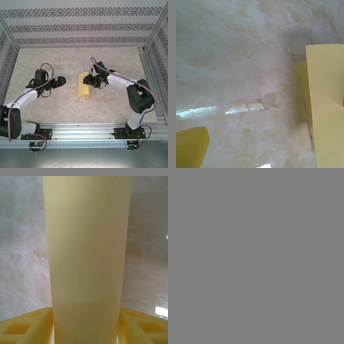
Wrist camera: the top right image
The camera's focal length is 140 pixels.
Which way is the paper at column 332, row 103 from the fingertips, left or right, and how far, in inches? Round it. 3 in right
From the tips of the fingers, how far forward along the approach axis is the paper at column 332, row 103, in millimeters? about 96 mm
